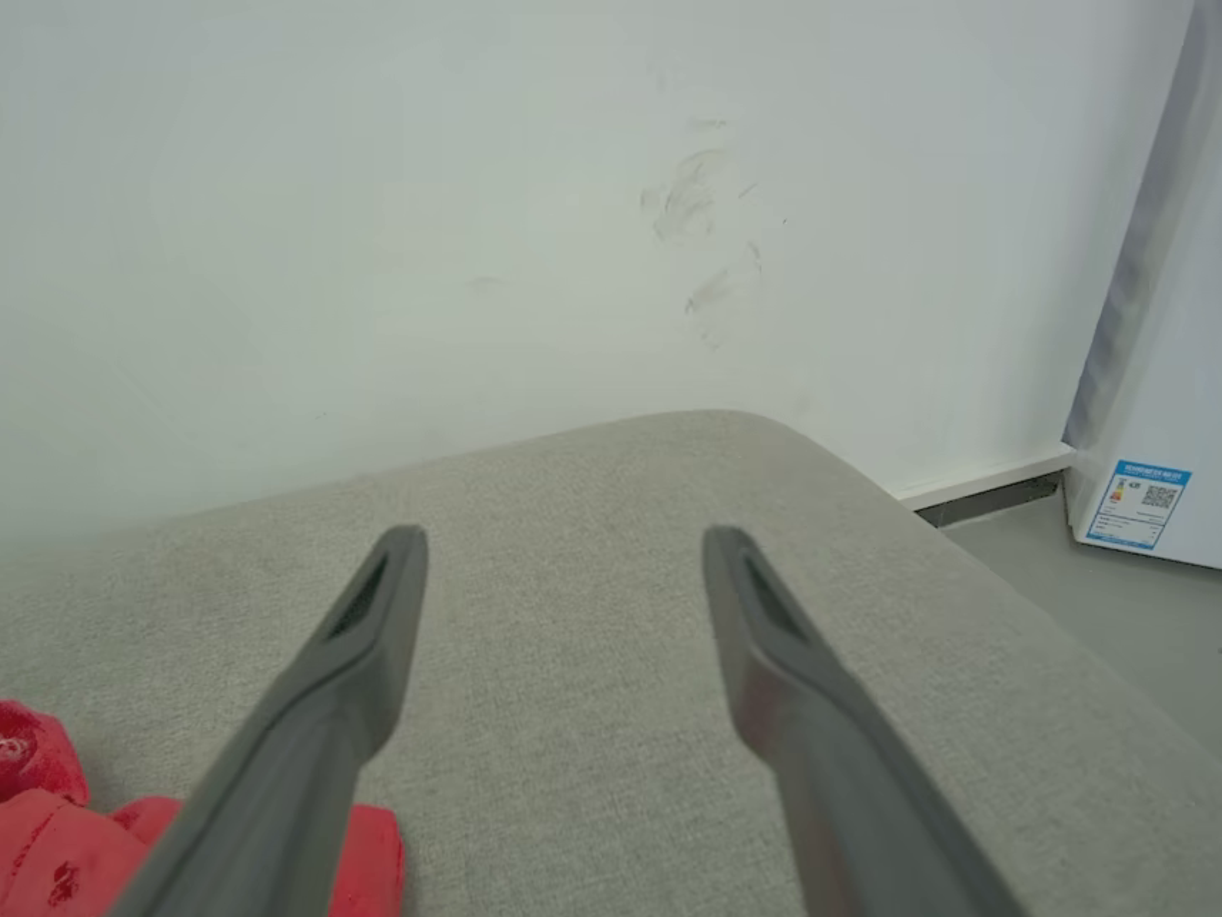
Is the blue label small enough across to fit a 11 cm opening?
Yes
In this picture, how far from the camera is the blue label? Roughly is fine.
~73 cm
